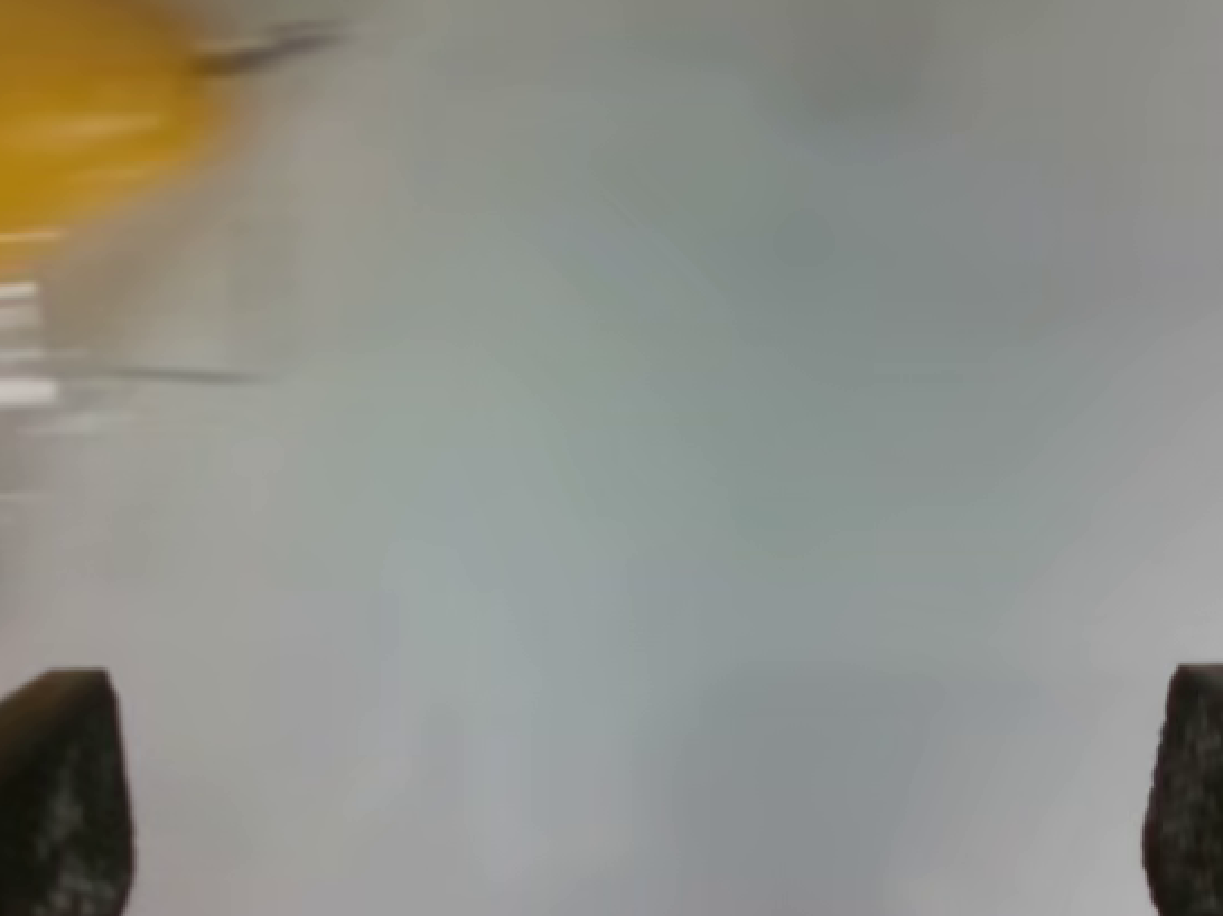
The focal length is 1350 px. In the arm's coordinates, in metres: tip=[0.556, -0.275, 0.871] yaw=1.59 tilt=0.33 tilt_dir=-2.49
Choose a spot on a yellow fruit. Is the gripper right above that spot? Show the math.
Yellow fruit: at (10, 122)
Spot straight below the gripper: (755, 489)
Offset right in the image ≈ -0.128 m
Offset up in the image ≈ 0.067 m
Image right, in the arm's axes = (cos(yaw), sin(yaw)) = (cos(1.59), sin(1.59)) = (-0.019, 1.000)
Image up, in the arm's axes = (-sin(yaw), cos(yaw)) = (-1.000, -0.019)
Move = offset right · image right + offset up · image up = -0.128 · (-0.019, 1.000) + 0.067 · (-1.000, -0.019) = (-0.065, -0.129) m
Target = tip + move = (0.556, -0.275) + (-0.065, -0.129) = (0.491, -0.404) m
Distance to move = √((-0.065)² + (-0.129)²) = 0.144 m
Lined up (within 0.02 m)? 0.144 ≥ 0.02, so no
